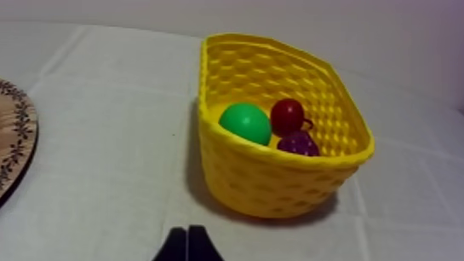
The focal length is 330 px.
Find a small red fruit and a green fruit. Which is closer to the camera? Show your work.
Small red fruit: pixel (287, 113), depth ≈ 41.4 cm
Green fruit: pixel (245, 121), depth ≈ 35.9 cm
Depths: 35.9 < 41.4
Closer to the camera: green fruit
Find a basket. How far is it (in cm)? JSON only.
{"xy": [271, 182], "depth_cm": 28.0}
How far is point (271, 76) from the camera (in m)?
0.435
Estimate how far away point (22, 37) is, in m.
0.531
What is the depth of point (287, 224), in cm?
33.4
